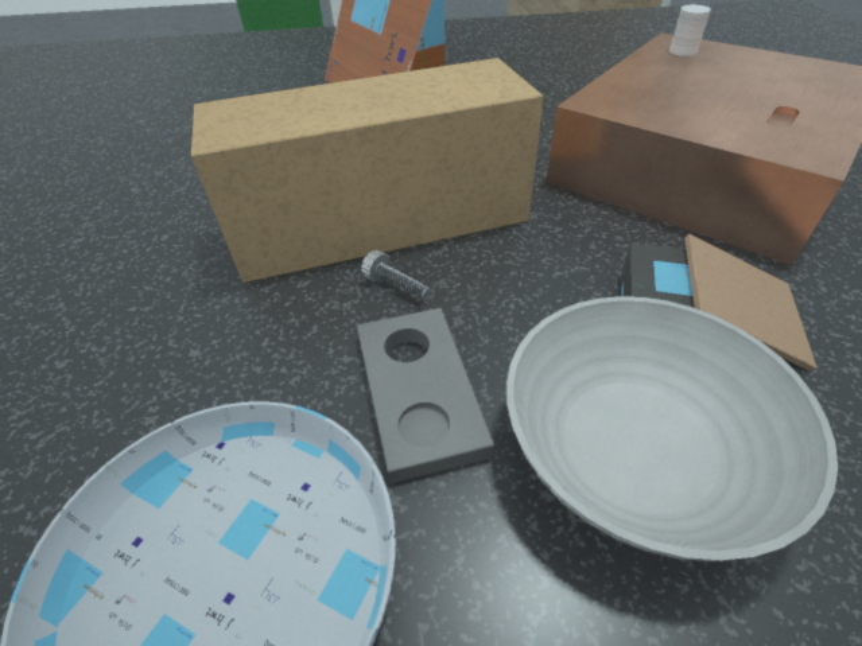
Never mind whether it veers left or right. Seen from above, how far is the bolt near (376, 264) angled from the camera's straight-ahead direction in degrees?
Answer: 47
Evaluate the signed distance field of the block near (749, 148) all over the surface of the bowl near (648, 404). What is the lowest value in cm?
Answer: 12.0
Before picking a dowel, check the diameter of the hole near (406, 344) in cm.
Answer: 2.5
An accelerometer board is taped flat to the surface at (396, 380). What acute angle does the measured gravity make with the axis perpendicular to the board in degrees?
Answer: 0
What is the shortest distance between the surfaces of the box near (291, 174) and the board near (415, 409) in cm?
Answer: 7.3
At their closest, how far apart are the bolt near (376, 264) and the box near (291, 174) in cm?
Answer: 1.6
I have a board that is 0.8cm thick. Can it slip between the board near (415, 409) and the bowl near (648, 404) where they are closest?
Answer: Yes
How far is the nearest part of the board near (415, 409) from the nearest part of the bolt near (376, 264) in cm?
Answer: 1.3
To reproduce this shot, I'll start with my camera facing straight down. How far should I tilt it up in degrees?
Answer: 44
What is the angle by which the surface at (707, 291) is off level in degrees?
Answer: 23
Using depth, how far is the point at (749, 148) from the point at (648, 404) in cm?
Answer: 18.1
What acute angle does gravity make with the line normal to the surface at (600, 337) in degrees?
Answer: 52
